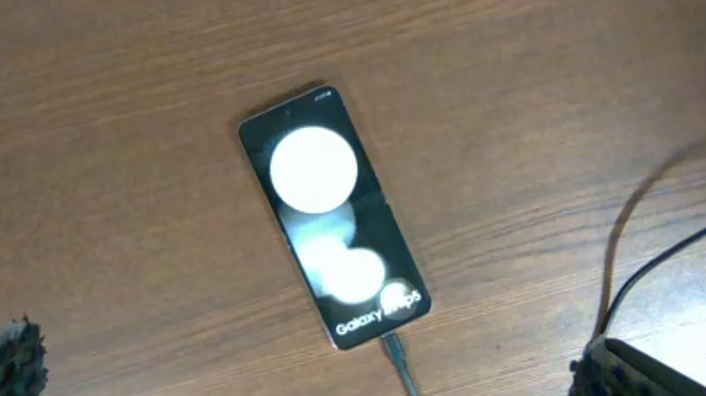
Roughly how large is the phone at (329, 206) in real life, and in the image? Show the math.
Real size ≈ 16.5 cm
Edges: (283, 103), (386, 331)
Size in pixels = √((386 - 283)² + (331 - 103)²) = 250 px
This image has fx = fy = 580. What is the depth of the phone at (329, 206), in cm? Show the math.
Depth = focal length · real size / size in pixels = 580 · 16.5 / 250 = 38.3 cm
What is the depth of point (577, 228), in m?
0.387
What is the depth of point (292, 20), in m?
0.385
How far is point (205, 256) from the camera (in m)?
0.385
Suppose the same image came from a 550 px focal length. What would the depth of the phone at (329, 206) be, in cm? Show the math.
Depth = focal length · real size / size in pixels = 550 · 16.5 / 250 = 36.3 cm
